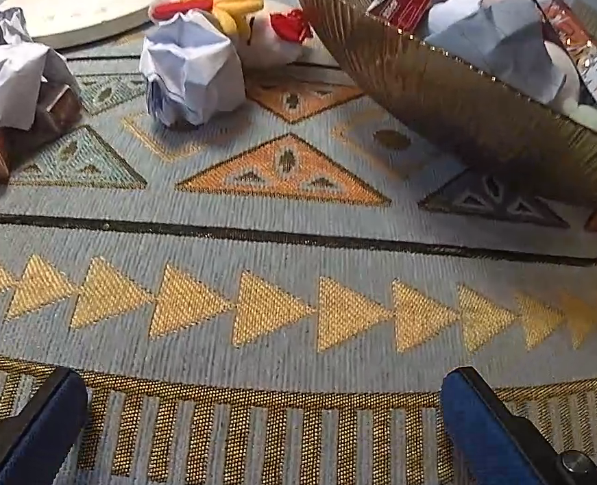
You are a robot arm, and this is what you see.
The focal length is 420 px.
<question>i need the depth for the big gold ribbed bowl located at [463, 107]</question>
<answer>4.9 inches</answer>
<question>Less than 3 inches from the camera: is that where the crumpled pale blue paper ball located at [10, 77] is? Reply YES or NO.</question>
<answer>NO</answer>
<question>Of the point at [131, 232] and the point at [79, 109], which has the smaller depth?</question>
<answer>the point at [131, 232]</answer>
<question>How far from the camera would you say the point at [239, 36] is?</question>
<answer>7.3 inches</answer>
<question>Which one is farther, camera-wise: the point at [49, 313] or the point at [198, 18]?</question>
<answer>the point at [198, 18]</answer>
